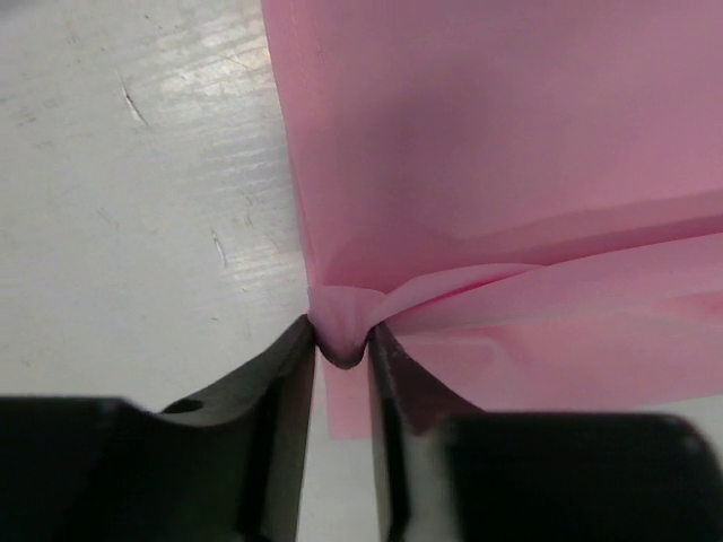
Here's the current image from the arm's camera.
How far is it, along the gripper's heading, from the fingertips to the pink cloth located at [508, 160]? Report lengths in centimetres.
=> 5.2
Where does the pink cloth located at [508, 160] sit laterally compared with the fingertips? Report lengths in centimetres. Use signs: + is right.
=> 5.9
